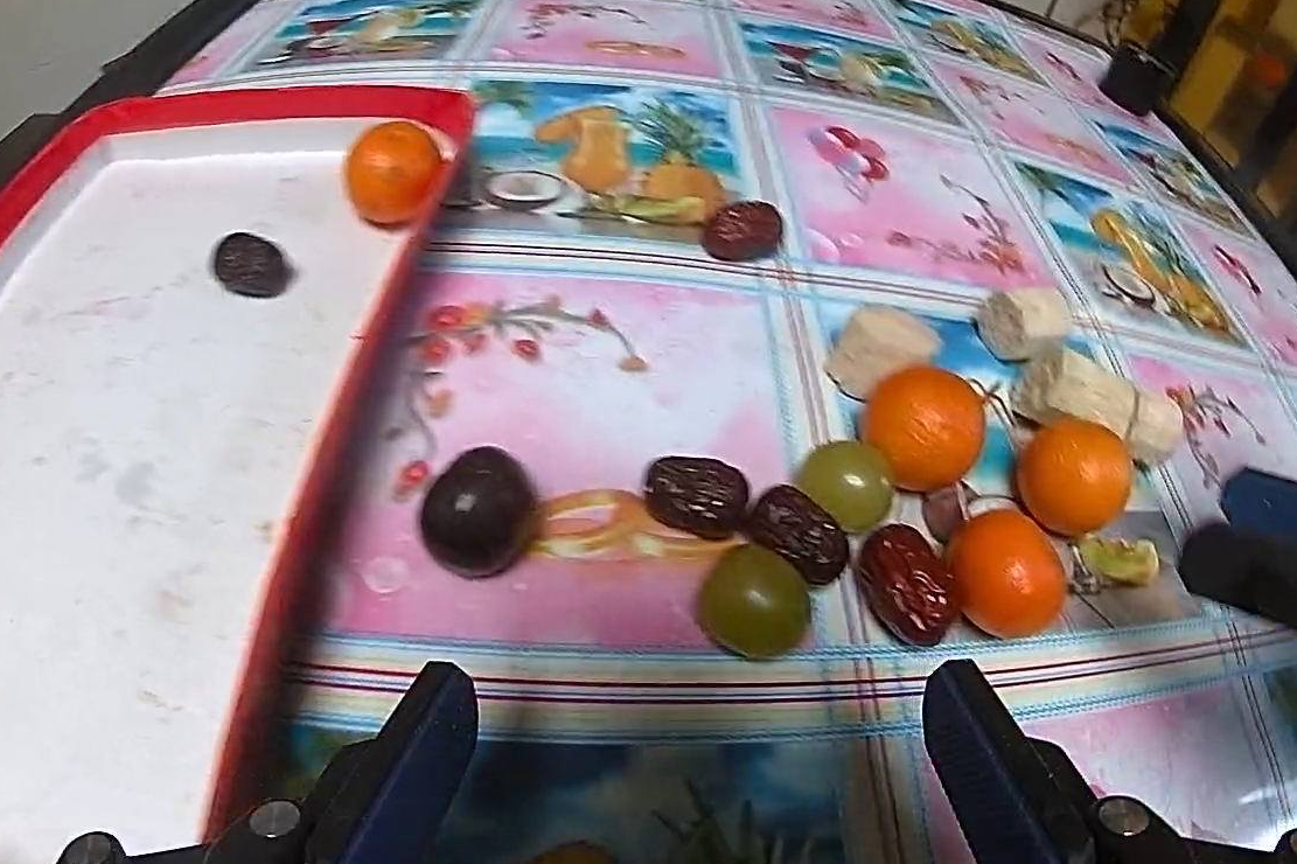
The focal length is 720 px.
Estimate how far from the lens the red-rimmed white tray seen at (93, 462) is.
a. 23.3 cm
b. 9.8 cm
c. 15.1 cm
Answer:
c.
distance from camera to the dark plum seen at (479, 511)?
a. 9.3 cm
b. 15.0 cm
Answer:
b.
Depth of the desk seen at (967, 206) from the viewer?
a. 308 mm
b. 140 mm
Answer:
a.
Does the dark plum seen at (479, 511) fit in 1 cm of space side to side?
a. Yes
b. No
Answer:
b.
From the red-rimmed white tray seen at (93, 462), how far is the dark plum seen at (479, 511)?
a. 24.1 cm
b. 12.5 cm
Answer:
b.
